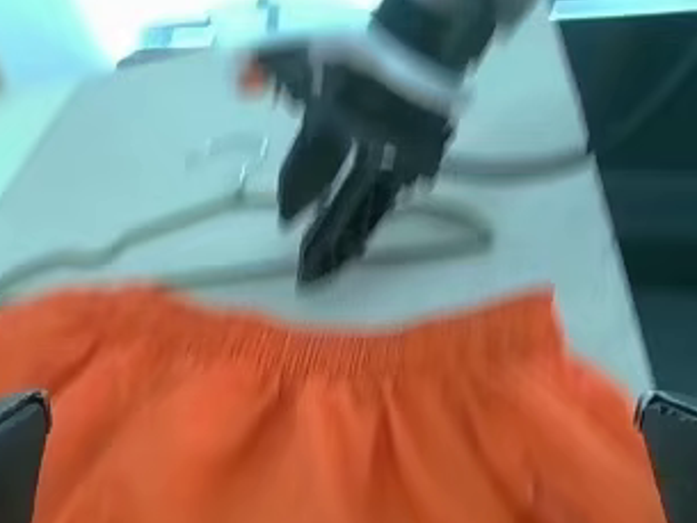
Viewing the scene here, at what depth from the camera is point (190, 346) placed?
403 mm

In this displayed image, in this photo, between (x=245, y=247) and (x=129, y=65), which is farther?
(x=129, y=65)

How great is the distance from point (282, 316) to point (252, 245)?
7.3cm

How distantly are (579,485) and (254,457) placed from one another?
0.397 feet

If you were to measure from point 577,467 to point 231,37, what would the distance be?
0.23 meters

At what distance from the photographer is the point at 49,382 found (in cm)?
39.6

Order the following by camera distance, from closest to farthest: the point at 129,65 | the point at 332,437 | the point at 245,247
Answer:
1. the point at 332,437
2. the point at 245,247
3. the point at 129,65

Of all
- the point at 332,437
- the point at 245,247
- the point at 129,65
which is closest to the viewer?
the point at 332,437

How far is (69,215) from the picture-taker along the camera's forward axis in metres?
0.57

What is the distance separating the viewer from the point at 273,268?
0.48m

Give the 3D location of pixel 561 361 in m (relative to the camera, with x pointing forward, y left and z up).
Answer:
(0.342, -0.079, -0.038)

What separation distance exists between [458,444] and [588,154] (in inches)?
9.28

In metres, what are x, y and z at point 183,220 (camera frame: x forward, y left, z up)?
(0.539, 0.099, 0.024)

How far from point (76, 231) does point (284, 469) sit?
0.28 meters

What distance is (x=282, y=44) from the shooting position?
1.272ft

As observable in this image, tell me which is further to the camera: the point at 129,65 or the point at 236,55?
the point at 129,65

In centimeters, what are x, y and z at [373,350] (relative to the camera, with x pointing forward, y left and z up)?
(37.8, -1.0, -3.8)

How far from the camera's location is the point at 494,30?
0.41m

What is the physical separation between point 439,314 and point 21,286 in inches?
9.77

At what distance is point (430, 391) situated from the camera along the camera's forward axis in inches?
13.70

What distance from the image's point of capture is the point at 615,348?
14.85 inches

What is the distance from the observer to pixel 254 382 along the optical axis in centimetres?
37.7
